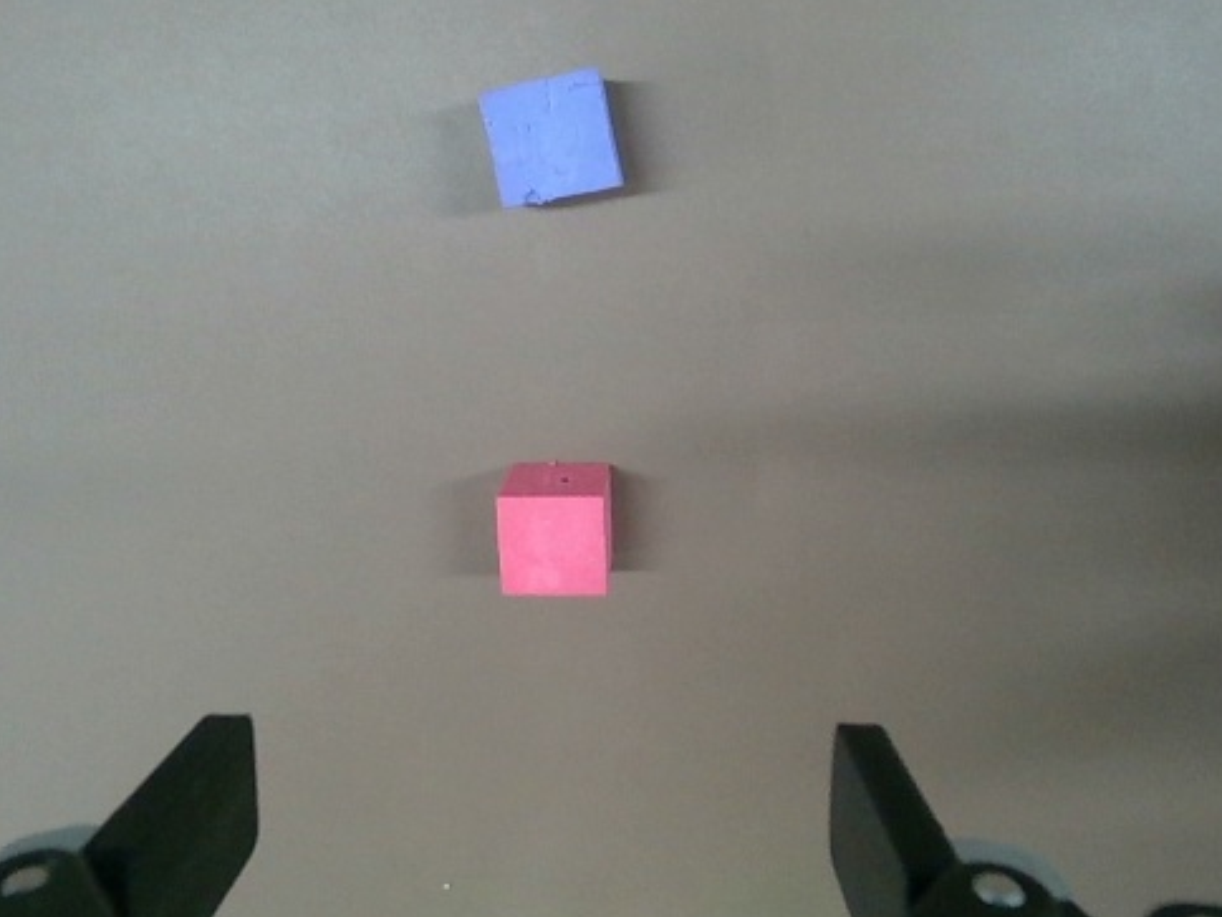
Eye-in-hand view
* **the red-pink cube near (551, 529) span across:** 6.5 cm.
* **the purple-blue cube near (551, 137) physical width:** 6.6 cm.
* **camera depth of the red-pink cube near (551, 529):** 54.3 cm.
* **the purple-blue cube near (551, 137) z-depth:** 49.3 cm.
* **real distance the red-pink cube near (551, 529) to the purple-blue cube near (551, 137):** 20.9 cm.
